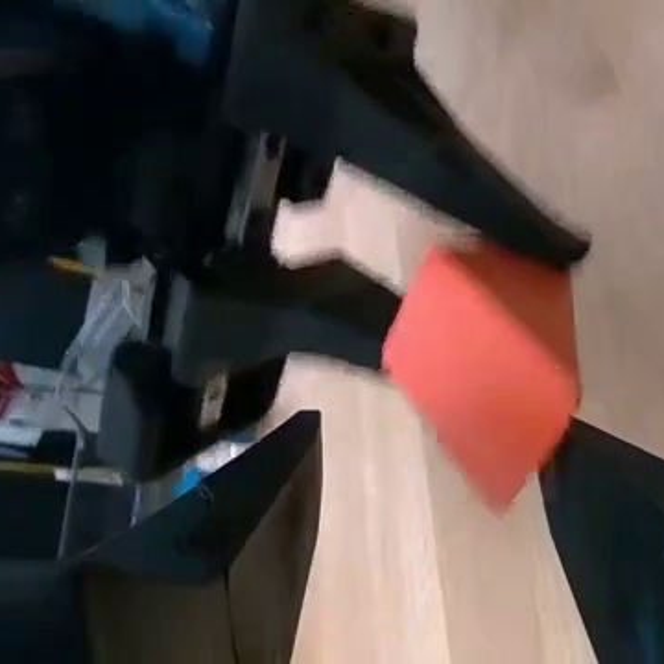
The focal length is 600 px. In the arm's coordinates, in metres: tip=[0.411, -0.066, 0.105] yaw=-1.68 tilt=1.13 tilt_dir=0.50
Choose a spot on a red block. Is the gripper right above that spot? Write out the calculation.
Red block: pixel (478, 353)
Going straight down, the gripper lands at: (438, 443)
Offset right in the image: about 0.016 m
Offset up in the image: about 0.011 m
Image right, in the arm's axes = (cos(yaw), sin(yaw)) = (cos(-1.68), sin(-1.68)) = (-0.109, -0.994)
Image up, in the arm's axes = (-sin(yaw), cos(yaw)) = (0.994, -0.109)
Move = offset right * image right + offset up * image up = 0.016 * (-0.109, -0.994) + 0.011 * (0.994, -0.109) = (0.009, -0.017) m
Goal = tip + move = (0.411, -0.066) + (0.009, -0.017) = (0.420, -0.083) m
Length of the move = sqrt(0.009^2 + (-0.017)^2) = 0.019 m
Lined up (within 0.02 m)? 0.019 < 0.02, so yes
